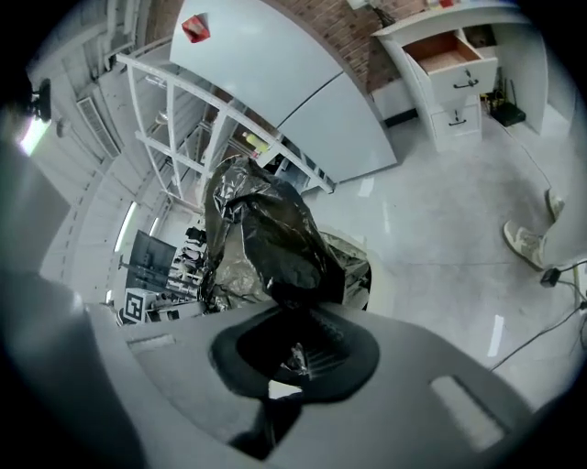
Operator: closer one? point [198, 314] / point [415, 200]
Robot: point [198, 314]
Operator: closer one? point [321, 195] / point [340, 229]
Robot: point [340, 229]
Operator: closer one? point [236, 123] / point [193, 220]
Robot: point [236, 123]
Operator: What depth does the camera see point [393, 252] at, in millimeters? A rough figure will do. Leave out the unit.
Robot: 663
